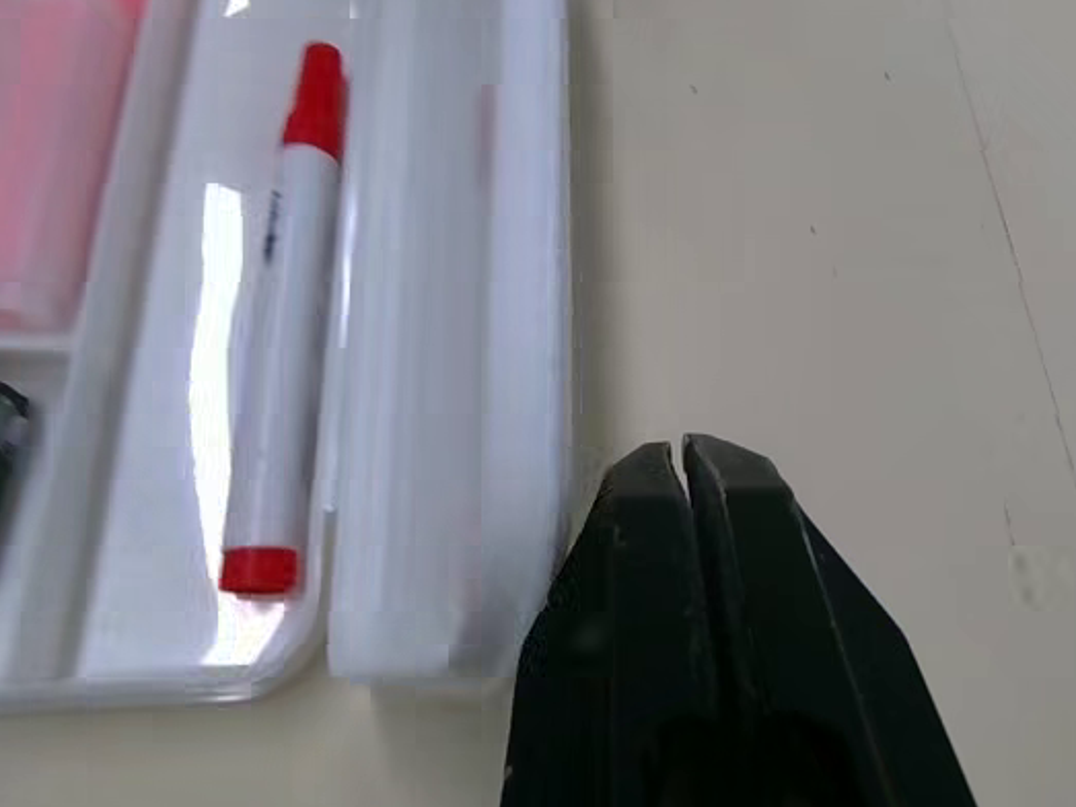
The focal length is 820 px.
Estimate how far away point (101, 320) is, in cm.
16.4
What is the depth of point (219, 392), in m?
0.165
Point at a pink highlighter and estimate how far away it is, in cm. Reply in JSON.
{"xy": [44, 50], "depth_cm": 17.7}
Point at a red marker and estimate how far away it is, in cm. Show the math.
Position in the image: (276, 420)
Opposite edges: (253, 316), (324, 324)
Apparent size = sqrt((324 - 253)^2 + (324 - 316)^2) = 71 px
True size: about 1.5 cm
Depth = focal length * true size / apparent size = 820 * 1.5 / 71 = 17.3 cm
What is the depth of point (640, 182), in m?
0.211
